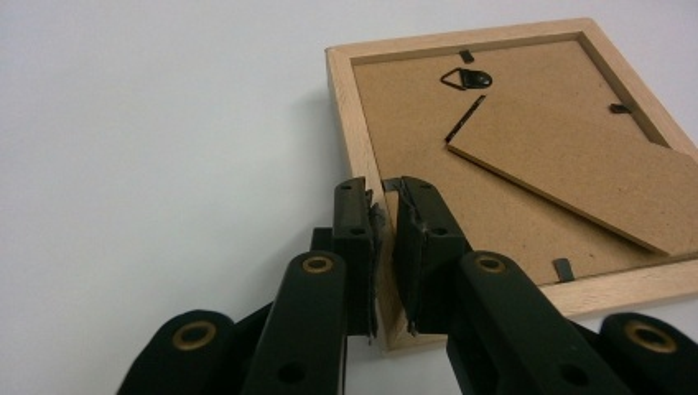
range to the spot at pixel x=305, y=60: 19 centimeters
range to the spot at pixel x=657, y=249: 10 centimeters
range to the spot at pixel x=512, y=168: 12 centimeters
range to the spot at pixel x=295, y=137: 17 centimeters
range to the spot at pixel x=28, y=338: 12 centimeters
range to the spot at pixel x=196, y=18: 21 centimeters
